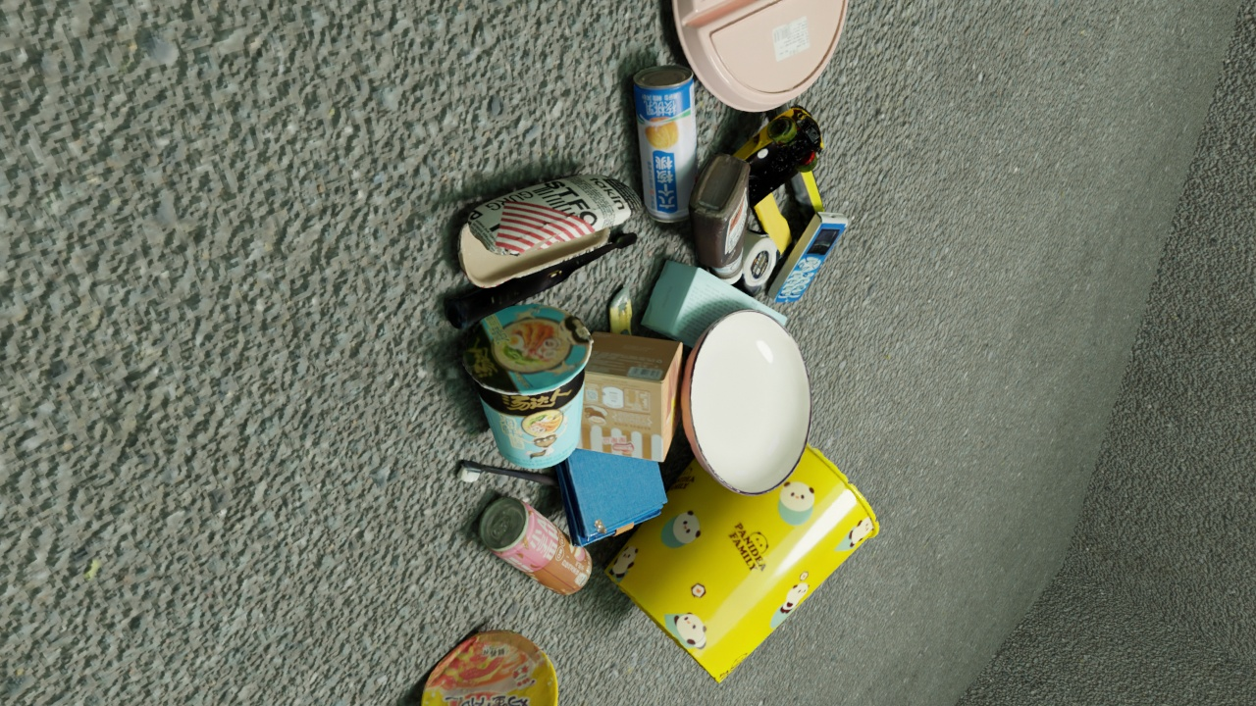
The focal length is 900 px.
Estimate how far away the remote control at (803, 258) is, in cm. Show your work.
Edge pixels: (835, 213), (777, 302)
Physical size across the line of sight ≈ 12.7 cm
Size in the image = √((835 − 777)² + (302 − 213)²) = 106 px
Distance from the camera = focal length × physical size ÷ size in the image = 900 × 12.7 ÷ 106 = 107.8 cm
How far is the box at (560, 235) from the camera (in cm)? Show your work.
Edge pixels: (459, 260), (637, 195)
Physical size across the line of sight ≈ 16.0 cm
Size in the image = √((637 − 459)² + (260 − 195)²) = 189 px
Distance from the camera = focal length × physical size ÷ size in the image = 900 × 16.0 ÷ 189 = 76.2 cm
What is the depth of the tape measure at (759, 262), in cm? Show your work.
Edge pixels: (760, 233), (753, 295)
Physical size across the line of sight ≈ 7.1 cm
Size in the image = √((760 − 753)² + (295 − 233)²) = 62 px
Distance from the camera = focal length × physical size ÷ size in the image = 900 × 7.1 ÷ 62 = 103.1 cm
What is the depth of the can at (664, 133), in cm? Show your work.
Edge pixels: (662, 65), (671, 222)
Physical size across the line of sight ≈ 14.5 cm
Size in the image = √((671 − 662)² + (222 − 65)²) = 157 px
Distance from the camera = focal length × physical size ÷ size in the image = 900 × 14.5 ÷ 157 = 83.1 cm
